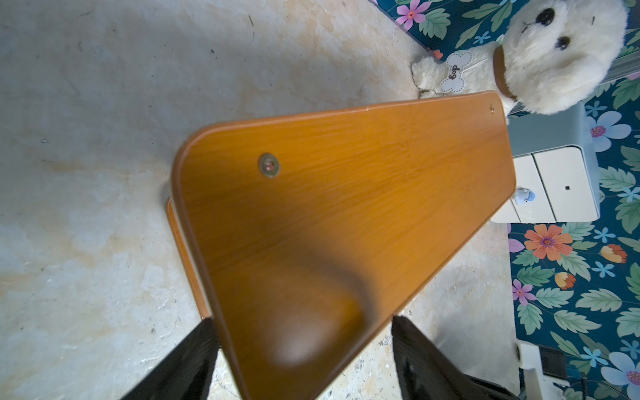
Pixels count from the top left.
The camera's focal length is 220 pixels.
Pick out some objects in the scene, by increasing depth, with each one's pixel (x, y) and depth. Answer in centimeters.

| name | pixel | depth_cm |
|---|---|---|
| orange wooden stool | [302, 236] | 8.4 |
| white plush dog | [552, 54] | 27.5 |
| white gray drawer box | [555, 159] | 39.6 |

